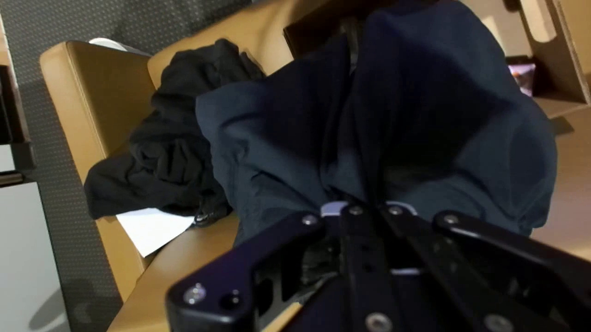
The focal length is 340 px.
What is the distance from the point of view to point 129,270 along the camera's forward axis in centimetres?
78.6

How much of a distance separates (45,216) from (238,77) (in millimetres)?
1249

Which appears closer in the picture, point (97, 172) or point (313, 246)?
point (313, 246)

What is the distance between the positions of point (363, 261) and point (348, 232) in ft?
0.061

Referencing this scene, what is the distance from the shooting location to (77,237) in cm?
144.3

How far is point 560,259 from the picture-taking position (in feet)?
0.326

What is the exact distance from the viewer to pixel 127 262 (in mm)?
784

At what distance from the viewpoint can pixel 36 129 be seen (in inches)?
59.89

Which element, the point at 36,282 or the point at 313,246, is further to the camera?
the point at 36,282

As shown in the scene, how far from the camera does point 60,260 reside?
1.473m

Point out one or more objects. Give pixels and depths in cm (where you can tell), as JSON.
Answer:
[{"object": "box", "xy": [565, 68], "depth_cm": 50.1}, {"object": "white sheet", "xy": [154, 225], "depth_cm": 78.3}, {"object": "bunched cloth", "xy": [443, 91]}]

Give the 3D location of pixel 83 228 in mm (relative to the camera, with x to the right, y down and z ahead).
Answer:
(-903, 263, 1431)

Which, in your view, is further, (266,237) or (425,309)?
(266,237)

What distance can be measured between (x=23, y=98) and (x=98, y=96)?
1.074m

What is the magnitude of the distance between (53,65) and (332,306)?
0.905 meters

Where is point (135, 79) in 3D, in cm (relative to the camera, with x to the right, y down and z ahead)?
(-45.4, -24.6, 94.9)

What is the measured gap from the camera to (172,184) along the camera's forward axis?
0.708 meters

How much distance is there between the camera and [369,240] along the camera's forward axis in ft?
0.337
